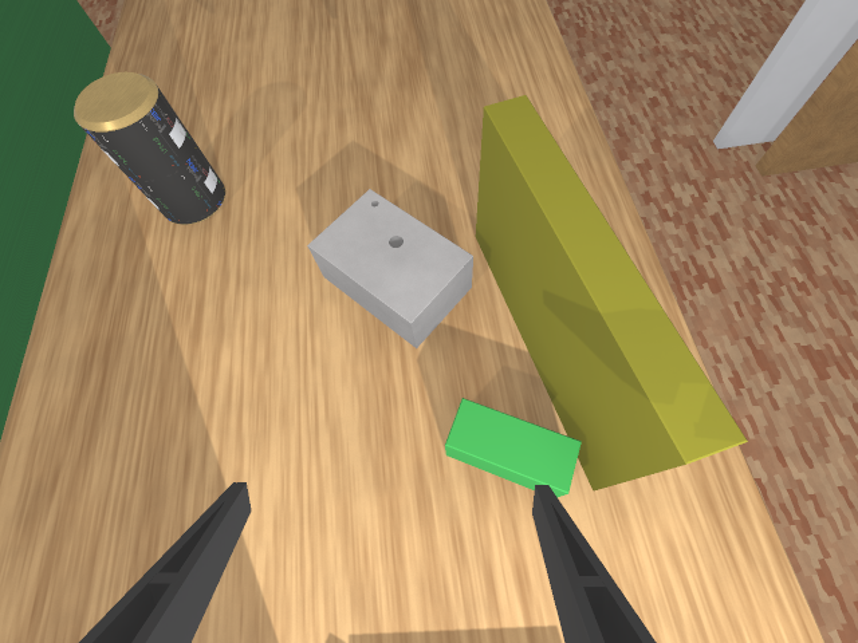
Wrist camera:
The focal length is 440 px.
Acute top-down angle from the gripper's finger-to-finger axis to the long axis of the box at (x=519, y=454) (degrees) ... 21 degrees
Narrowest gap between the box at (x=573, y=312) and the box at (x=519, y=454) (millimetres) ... 6 millimetres
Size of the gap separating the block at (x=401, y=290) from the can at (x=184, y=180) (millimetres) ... 140 millimetres
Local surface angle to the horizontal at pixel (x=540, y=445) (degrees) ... 0 degrees
